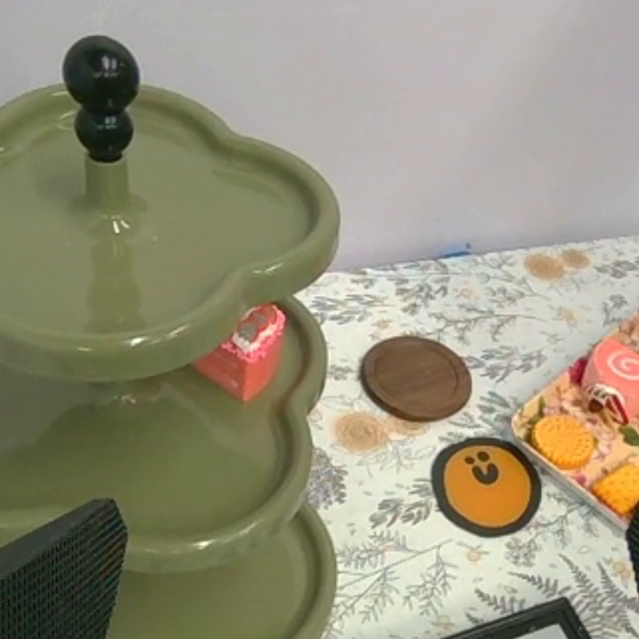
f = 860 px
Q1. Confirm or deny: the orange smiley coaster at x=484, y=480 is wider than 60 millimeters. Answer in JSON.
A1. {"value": true}

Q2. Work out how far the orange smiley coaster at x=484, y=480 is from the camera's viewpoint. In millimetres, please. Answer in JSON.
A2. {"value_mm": 633}

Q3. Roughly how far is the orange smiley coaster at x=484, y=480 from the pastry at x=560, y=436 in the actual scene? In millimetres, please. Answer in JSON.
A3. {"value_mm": 73}

